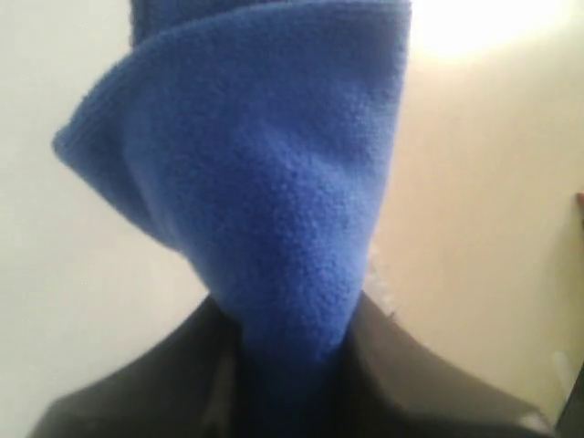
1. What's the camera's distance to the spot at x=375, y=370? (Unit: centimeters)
The spot at x=375, y=370 sits about 6.9 cm away.
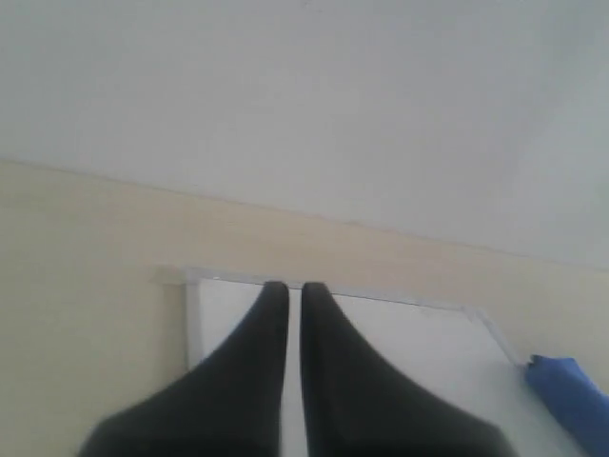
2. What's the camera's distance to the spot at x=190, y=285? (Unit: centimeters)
The spot at x=190, y=285 sits about 53.6 cm away.
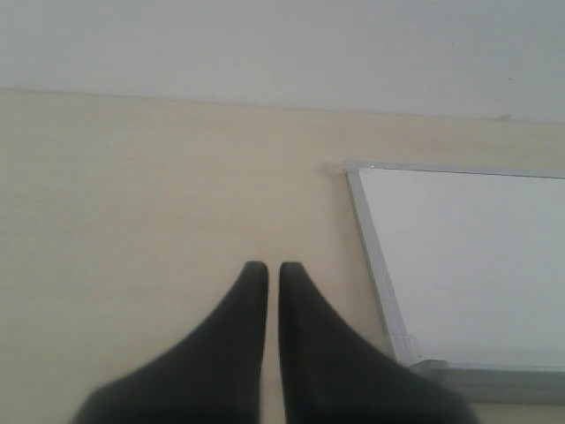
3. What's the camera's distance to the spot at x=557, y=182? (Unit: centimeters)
The spot at x=557, y=182 sits about 55.6 cm away.
